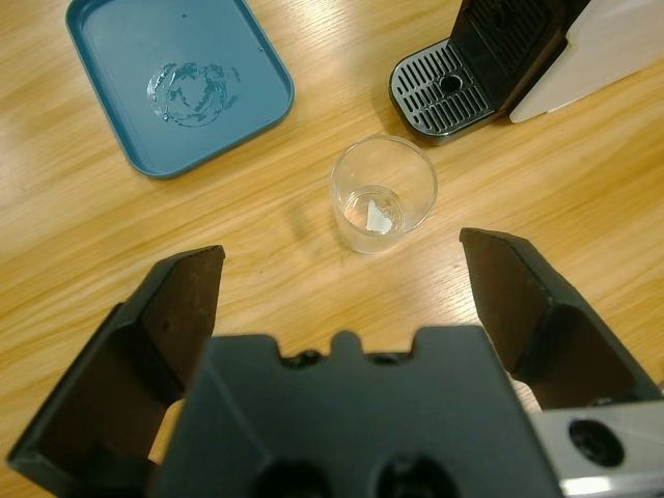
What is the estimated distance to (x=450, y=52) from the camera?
28.0 cm

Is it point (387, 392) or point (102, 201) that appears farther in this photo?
point (102, 201)

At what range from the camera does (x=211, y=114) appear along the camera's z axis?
0.976 ft

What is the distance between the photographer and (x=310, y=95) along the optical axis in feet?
0.991

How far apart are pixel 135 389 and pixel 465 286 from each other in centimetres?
26.2

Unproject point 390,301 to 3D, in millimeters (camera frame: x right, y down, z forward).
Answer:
(47, 29, 278)

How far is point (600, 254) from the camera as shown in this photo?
0.927 ft

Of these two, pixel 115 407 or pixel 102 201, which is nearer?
pixel 115 407

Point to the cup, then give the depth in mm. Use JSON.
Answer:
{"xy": [382, 194], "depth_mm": 287}

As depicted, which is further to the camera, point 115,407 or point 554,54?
point 554,54

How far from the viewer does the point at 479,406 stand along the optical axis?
4.5cm

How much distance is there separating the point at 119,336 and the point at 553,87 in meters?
0.329

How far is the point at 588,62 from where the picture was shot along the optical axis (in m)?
0.227

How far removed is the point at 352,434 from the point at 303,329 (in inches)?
9.33

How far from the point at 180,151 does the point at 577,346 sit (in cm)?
32.9

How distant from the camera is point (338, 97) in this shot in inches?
11.89

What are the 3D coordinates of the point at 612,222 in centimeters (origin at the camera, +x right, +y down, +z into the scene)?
(25.7, -4.4, 28.6)

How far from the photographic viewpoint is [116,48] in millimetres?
306
